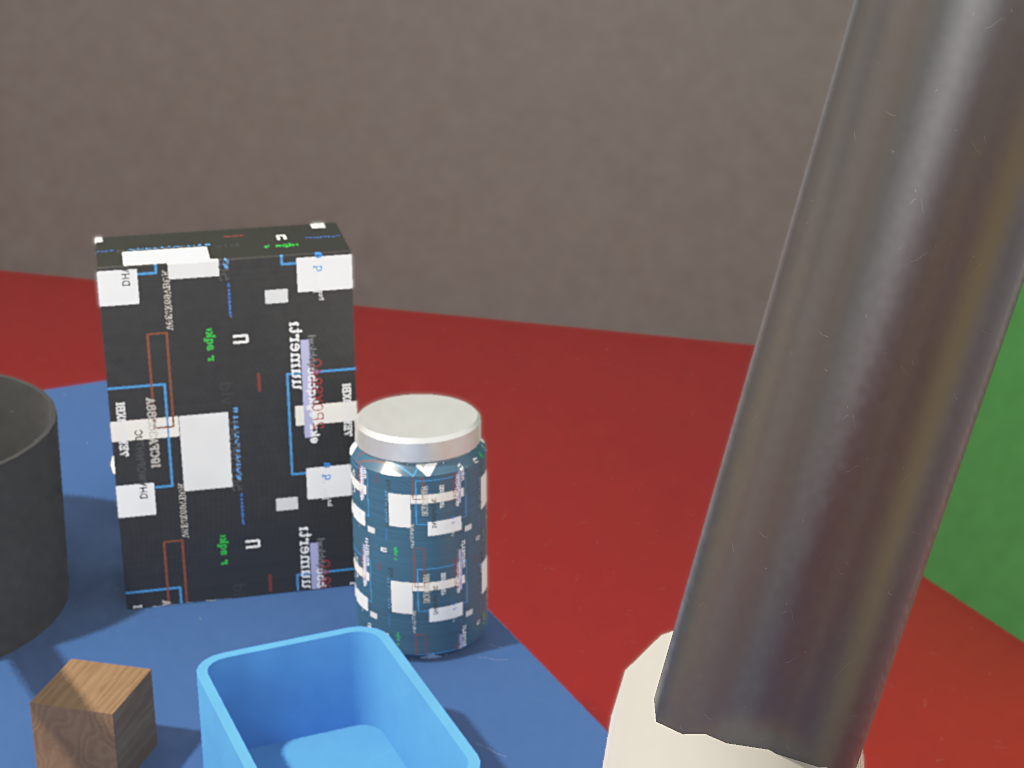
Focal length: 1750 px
- I want to know how far the block near [94, 717] is from the camera.
- 85.4 centimetres.
- Compute the norm of the vector from the block near [94, 717] to the box near [230, 410].
- 22.1 centimetres.
- Check whether the distance from the camera to the jar near [420, 523] exceeds 50 centimetres.
- Yes.
